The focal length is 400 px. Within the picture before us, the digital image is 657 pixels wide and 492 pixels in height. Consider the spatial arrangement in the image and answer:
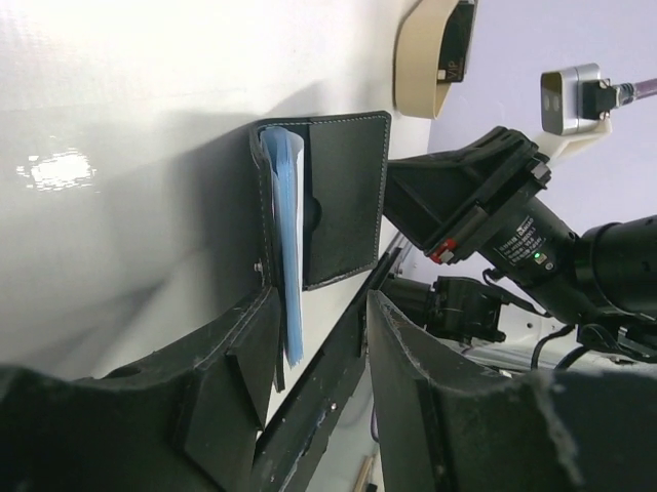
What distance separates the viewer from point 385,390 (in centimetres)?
8.5

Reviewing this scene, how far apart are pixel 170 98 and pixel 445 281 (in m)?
0.440

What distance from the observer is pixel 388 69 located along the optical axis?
385mm

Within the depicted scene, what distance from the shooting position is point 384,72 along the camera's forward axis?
37.6 cm

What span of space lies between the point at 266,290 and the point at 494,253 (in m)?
0.196

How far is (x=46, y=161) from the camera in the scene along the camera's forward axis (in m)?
0.104

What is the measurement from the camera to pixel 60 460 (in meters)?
0.038

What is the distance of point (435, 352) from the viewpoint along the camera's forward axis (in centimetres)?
8.6

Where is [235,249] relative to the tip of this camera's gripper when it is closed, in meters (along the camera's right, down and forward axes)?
(-0.041, -0.014, 0.049)

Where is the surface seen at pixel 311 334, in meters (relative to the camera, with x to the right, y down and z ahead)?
(-0.014, 0.072, 0.327)

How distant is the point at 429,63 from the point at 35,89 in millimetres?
356

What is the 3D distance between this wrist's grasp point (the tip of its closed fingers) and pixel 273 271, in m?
0.021

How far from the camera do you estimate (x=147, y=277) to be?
0.146m

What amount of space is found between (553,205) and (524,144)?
0.536m

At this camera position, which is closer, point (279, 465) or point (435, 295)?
point (279, 465)

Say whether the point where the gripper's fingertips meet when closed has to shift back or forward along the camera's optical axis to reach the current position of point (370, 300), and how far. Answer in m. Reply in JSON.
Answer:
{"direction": "back", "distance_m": 0.021}

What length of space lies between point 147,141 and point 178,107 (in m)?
0.019

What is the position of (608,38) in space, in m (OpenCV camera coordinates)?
(0.424, -0.312, 0.601)

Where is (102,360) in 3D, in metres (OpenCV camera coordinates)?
(-0.076, 0.039, 0.134)

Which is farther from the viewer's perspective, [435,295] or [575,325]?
[435,295]

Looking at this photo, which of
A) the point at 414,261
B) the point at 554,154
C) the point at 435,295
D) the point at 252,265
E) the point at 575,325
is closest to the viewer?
the point at 252,265

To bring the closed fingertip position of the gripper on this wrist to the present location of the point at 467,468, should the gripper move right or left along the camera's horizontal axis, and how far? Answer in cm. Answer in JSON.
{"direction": "right", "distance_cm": 2.0}

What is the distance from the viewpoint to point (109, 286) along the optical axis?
0.131 metres

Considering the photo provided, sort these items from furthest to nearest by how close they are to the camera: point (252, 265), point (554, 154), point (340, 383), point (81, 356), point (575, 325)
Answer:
point (340, 383) → point (575, 325) → point (554, 154) → point (252, 265) → point (81, 356)

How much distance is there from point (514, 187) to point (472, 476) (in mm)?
251

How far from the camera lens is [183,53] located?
0.463 feet

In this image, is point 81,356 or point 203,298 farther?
point 203,298
